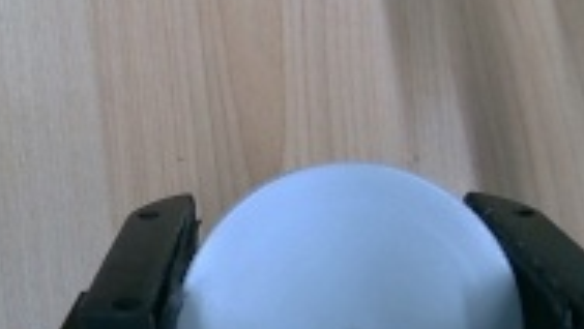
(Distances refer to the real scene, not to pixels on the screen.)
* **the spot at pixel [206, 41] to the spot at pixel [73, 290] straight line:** 2.8 inches
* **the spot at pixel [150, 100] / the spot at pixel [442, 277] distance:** 4.2 inches
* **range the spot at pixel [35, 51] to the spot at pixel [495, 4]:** 4.6 inches
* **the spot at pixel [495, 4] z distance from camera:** 7.1 inches
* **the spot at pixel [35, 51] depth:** 6.6 inches
